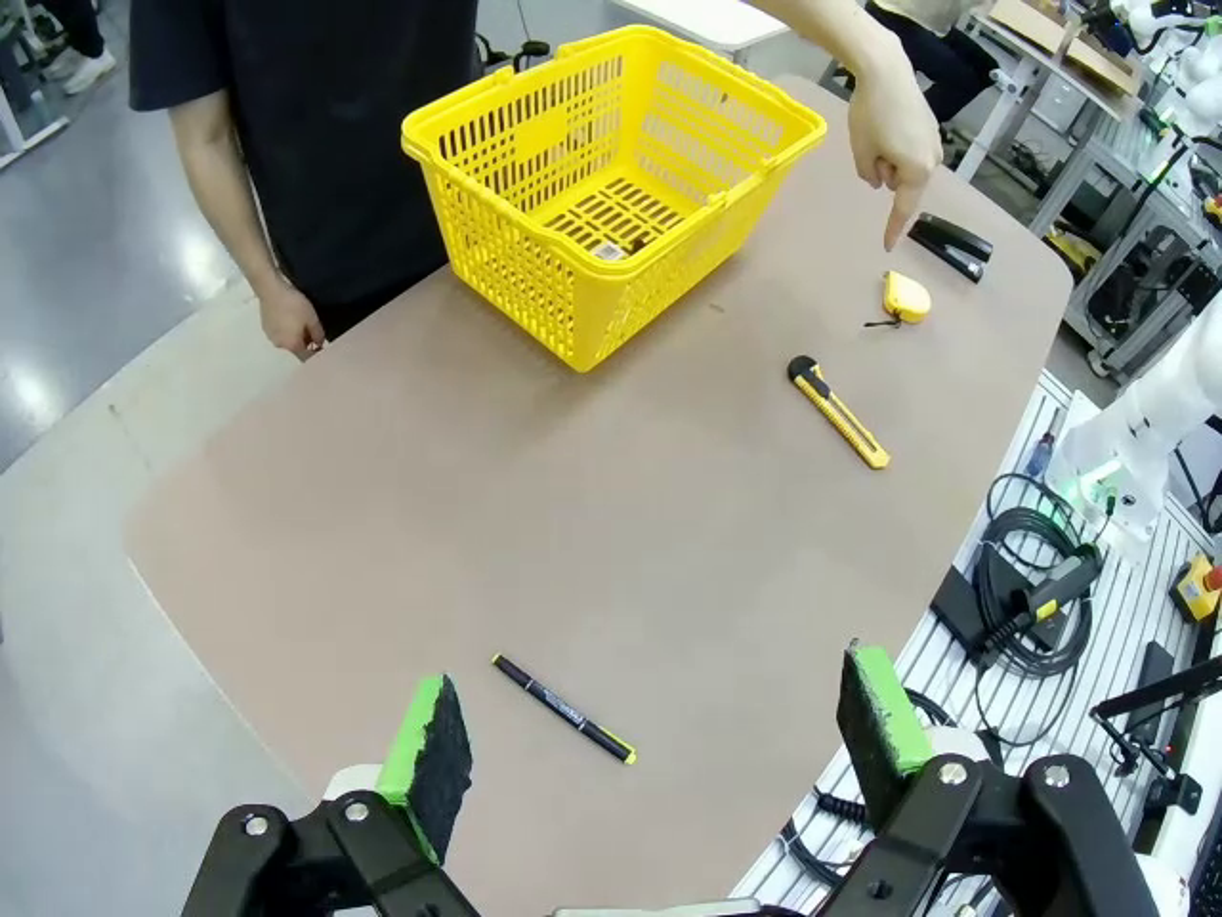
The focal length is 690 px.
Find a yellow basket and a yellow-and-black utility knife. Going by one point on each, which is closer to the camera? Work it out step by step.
Yellow basket: at (596, 176), depth ≈ 77.9 cm
Yellow-and-black utility knife: at (804, 371), depth ≈ 68.9 cm
Compare the depths: 68.9 < 77.9
Closer to the camera: yellow-and-black utility knife
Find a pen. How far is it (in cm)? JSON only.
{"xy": [554, 702], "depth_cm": 50.8}
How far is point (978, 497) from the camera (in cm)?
66.4
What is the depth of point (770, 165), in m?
0.565
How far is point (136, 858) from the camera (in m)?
1.044
